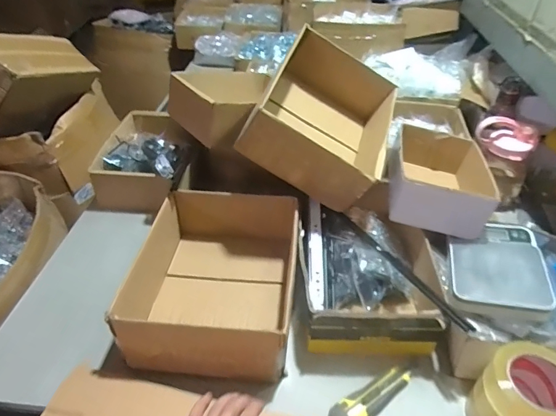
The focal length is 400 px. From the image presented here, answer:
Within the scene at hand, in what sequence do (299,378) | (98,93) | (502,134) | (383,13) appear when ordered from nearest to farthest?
1. (299,378)
2. (502,134)
3. (98,93)
4. (383,13)

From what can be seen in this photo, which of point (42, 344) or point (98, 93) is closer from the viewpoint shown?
point (42, 344)

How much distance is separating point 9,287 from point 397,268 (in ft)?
2.272

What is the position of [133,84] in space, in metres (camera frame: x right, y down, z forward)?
(-0.708, -0.605, 1.968)

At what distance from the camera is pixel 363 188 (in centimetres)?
73.3

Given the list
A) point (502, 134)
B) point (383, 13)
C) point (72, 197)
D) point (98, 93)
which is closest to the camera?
point (502, 134)

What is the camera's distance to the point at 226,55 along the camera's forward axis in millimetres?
1533

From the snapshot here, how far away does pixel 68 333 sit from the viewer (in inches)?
27.64

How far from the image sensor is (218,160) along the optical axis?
959mm

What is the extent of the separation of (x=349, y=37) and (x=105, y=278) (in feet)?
3.595

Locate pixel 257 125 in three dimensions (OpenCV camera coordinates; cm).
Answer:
(-3.4, -14.1, 68.3)

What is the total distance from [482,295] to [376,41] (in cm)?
98.6

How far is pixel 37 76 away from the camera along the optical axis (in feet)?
2.913

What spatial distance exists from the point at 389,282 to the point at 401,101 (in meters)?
0.661

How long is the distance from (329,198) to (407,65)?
0.662 meters

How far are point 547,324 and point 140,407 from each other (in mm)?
619

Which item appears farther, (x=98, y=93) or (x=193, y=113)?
(x=98, y=93)

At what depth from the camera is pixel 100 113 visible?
1176mm

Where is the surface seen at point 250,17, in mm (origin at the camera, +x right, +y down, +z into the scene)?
(-112, -777, 1637)

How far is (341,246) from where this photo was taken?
2.391ft

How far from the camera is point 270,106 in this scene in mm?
822

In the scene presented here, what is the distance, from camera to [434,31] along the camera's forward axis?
1454 millimetres

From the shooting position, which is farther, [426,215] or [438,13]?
[438,13]
